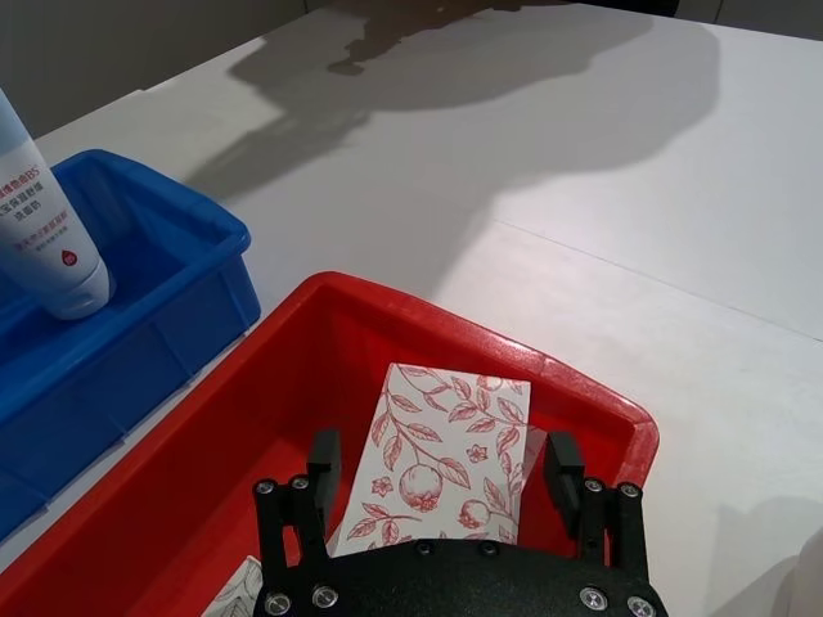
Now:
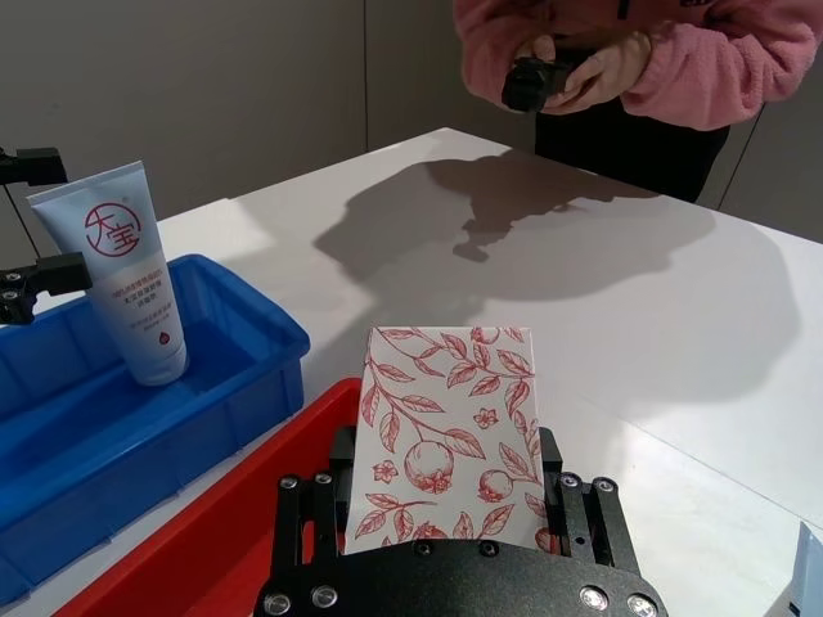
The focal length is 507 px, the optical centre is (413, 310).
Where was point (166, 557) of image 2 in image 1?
[97, 525]
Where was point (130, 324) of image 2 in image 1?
[13, 245]
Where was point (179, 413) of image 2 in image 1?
[88, 344]
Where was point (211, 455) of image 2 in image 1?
[153, 389]
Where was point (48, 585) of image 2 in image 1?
out of view
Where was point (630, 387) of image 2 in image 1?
[645, 238]
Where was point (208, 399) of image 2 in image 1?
[126, 321]
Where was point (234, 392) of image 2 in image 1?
[159, 308]
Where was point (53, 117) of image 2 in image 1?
out of view
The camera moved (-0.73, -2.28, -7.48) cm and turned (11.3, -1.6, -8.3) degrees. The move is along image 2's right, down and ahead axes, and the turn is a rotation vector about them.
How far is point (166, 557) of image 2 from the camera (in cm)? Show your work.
Same point in image 1: (97, 525)
Lens distortion: small
Without the rotation = (97, 525) rotated by (-11.3, 1.6, 8.3) degrees = (48, 596)
Shift in x = 48 - 166 = -118 px
Pixels from centre = 48 - 413 = -365 px
Depth = (focal length * move right - pixels from centre * move ahead) / shift = (507 * (-0.73) - (-365) * (-7.48)) / (-118) = (-370.11 - 2730.2) / (-118) = -3100.31 / (-118) = 26.3 cm
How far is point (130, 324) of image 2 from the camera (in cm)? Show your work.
Same point in image 1: (13, 245)
Lens distortion: small
Without the rotation = (13, 245) rotated by (-11.3, 1.6, 8.3) degrees = (48, 291)
Shift in x = 48 - 130 = -82 px
Pixels from centre = 48 - 413 = -365 px
Depth = (focal length * move right - pixels from centre * move ahead) / shift = (507 * (-0.73) - (-365) * (-7.48)) / (-82) = (-370.11 - 2730.2) / (-82) = -3100.31 / (-82) = 37.8 cm
